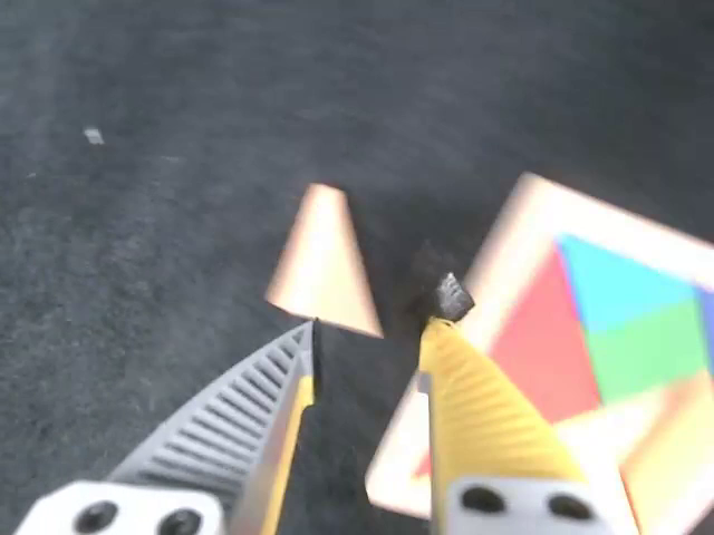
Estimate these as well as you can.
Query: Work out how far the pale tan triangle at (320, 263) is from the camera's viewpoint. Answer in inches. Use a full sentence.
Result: From the viewpoint of this photo, the pale tan triangle at (320, 263) is 5.8 in away.
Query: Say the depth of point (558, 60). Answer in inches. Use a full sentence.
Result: The estimated depth of point (558, 60) from the camera is 5.1 in.
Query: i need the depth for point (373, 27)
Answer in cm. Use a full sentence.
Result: The distance between the lens and point (373, 27) is 12.4 cm.
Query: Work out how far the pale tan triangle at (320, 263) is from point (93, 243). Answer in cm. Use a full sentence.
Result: Measured point to point, the pale tan triangle at (320, 263) and point (93, 243) are 6.4 cm apart.
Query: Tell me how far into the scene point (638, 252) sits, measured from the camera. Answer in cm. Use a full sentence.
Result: The z-distance from the camera to point (638, 252) is 14.6 cm.
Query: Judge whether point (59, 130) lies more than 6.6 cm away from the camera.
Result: Yes
